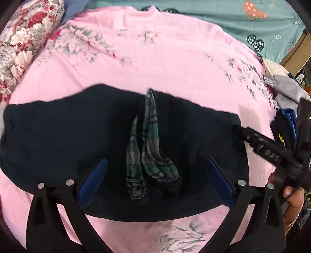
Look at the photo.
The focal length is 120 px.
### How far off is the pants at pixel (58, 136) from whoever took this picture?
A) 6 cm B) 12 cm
B)

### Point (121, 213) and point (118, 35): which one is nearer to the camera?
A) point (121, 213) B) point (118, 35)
A)

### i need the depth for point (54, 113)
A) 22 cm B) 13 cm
B)

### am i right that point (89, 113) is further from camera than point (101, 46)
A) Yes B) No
B)

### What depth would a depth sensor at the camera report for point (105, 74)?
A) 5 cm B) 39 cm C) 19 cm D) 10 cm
C)

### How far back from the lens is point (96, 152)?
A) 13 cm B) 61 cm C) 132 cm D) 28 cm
A)

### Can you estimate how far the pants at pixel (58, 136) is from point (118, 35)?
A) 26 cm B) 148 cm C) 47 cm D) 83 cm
A)

